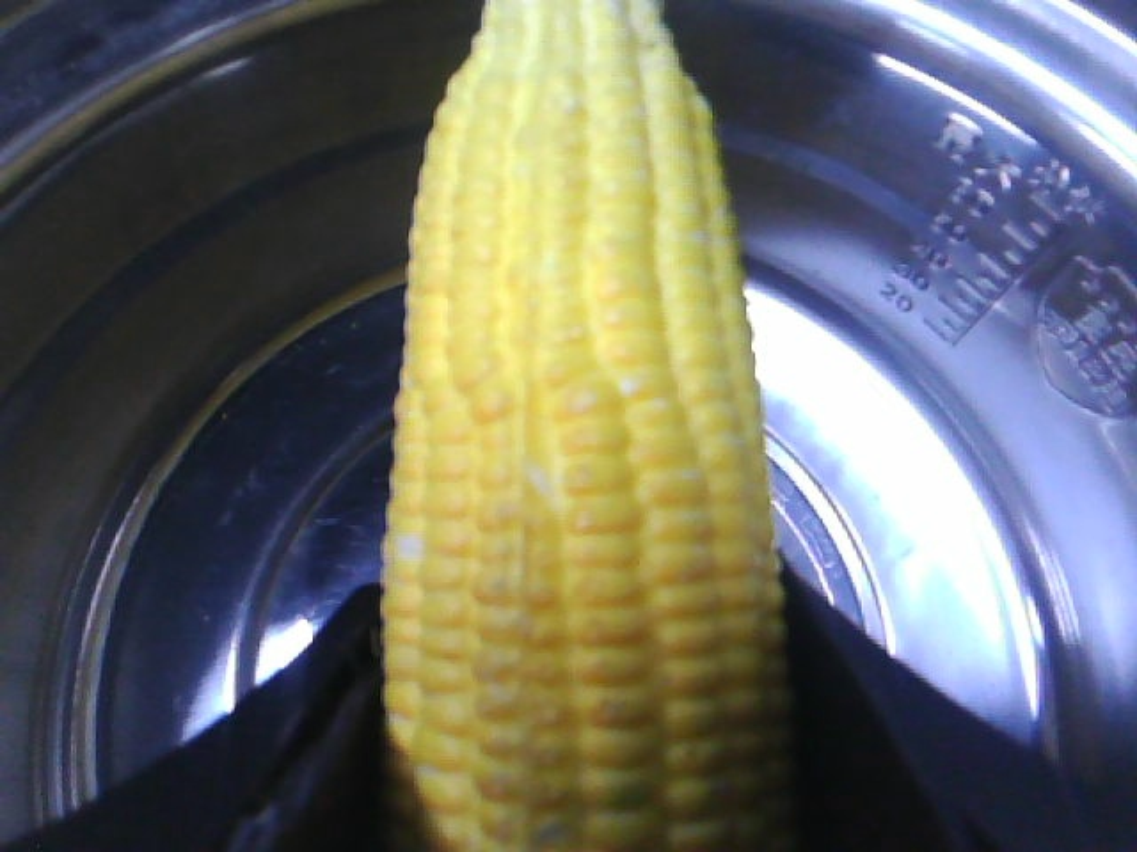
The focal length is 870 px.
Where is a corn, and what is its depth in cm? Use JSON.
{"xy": [578, 480], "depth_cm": 8.5}
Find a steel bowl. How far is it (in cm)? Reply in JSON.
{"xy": [940, 462], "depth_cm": 17.1}
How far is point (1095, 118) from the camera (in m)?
0.124
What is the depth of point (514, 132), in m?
0.097
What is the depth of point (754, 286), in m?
0.186
